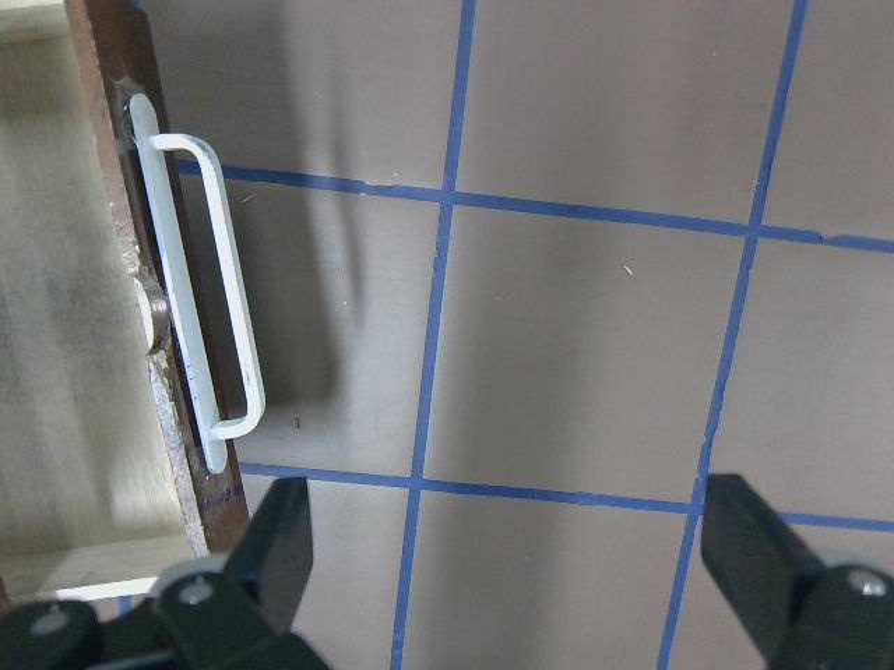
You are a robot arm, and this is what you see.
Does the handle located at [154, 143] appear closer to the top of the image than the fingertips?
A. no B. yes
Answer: B.
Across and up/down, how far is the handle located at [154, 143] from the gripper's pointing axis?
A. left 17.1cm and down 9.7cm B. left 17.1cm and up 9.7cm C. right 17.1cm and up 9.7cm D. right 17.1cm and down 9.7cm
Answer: B.
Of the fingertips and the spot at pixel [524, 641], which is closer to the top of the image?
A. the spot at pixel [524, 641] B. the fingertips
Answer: B.
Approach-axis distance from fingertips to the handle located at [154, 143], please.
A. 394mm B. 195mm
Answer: B.
